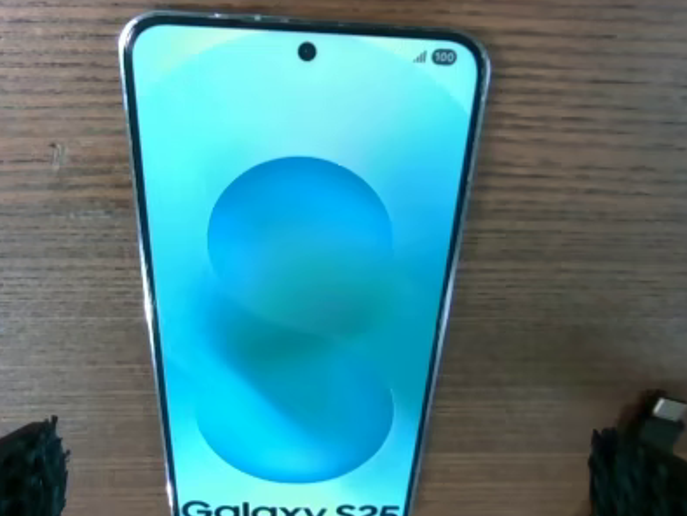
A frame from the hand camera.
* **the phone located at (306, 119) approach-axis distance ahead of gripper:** 1.7 in
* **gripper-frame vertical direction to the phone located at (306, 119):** up
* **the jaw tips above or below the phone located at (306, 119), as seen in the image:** below
